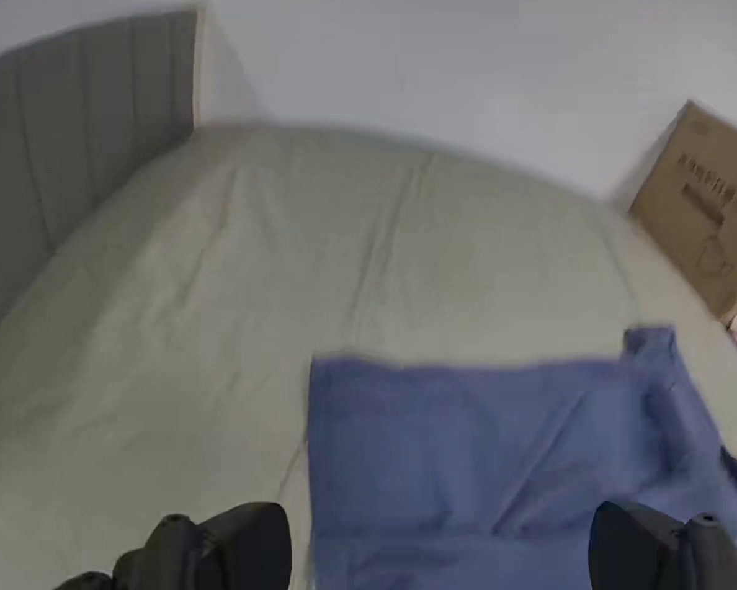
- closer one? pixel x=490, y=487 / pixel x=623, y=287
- Pixel x=490, y=487
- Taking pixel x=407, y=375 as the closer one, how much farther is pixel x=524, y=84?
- Roughly 19.7 in
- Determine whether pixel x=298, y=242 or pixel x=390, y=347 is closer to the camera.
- Pixel x=390, y=347
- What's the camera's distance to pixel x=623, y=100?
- Roughly 32.7 in
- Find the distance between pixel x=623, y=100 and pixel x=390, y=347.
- Roughly 44.5 in
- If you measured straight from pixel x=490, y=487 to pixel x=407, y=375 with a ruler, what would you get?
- Roughly 5.7 in
